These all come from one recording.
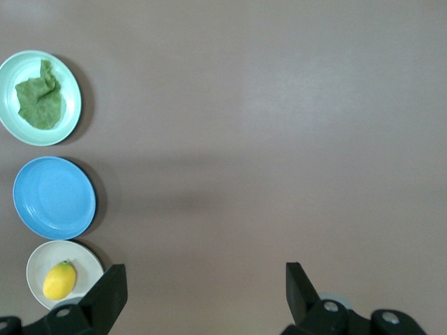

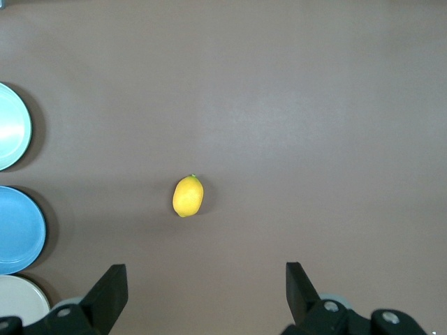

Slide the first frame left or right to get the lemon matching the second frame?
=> Right.
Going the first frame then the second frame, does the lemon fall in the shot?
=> No.
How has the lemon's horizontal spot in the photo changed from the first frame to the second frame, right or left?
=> Right.
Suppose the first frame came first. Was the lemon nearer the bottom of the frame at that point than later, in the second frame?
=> Yes.
